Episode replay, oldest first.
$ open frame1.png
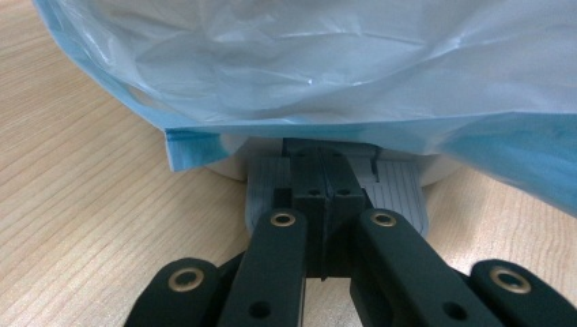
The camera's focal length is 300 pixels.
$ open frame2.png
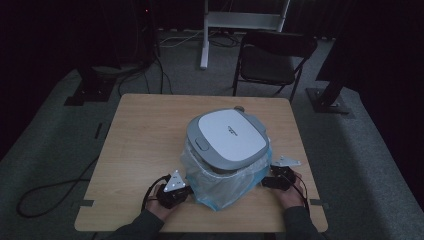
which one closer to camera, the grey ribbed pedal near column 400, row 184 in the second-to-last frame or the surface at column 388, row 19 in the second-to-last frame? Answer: the surface at column 388, row 19 in the second-to-last frame
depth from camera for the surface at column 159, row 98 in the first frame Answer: roughly 8.4 cm
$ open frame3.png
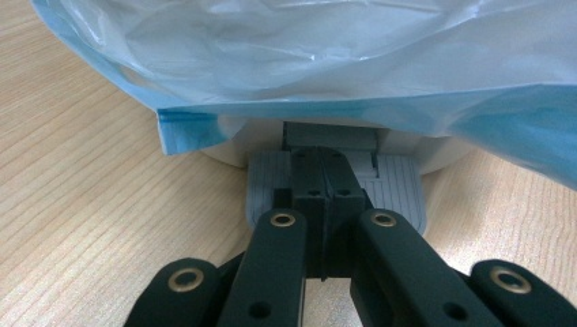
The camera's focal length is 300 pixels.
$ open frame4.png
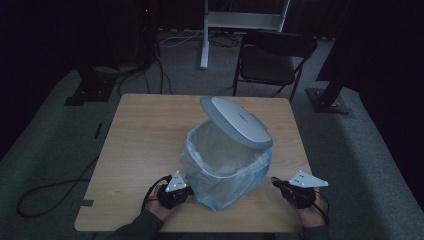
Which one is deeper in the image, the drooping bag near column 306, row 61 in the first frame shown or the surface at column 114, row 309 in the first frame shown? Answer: the surface at column 114, row 309 in the first frame shown
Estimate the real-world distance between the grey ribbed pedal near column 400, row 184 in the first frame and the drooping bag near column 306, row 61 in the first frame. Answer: roughly 5.2 cm
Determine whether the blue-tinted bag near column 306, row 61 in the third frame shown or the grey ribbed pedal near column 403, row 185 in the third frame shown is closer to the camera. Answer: the blue-tinted bag
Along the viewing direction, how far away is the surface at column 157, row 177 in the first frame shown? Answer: roughly 13.8 cm
